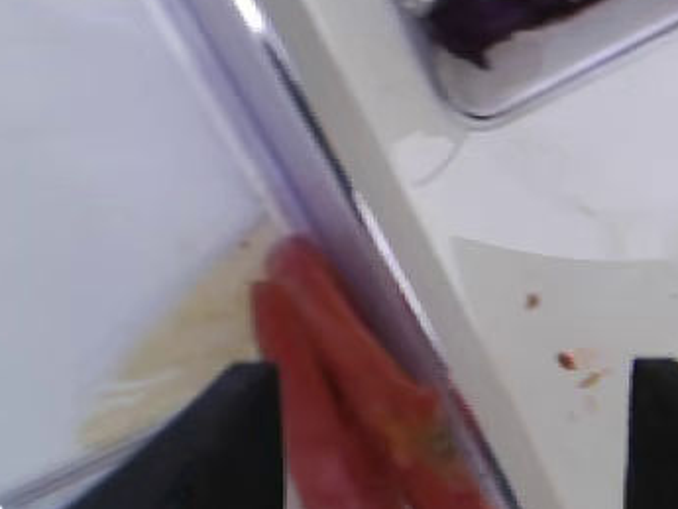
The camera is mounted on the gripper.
depth from camera for the spot at (x=563, y=14)
Write numbers in words.
=> Twenty centimetres
Work out how far the spot at (x=71, y=59) is from the spot at (x=563, y=14). Write numbers in words.
=> Eleven centimetres
From the camera's point of view, is the spot at (x=242, y=451) or the spot at (x=344, y=75) farther away?
=> The spot at (x=344, y=75)
Report the depth value at the spot at (x=289, y=197). Write numbers in words.
=> Twenty-four centimetres
The spot at (x=28, y=490) is it farther from camera than the spot at (x=71, y=59)? True or false?
=> True
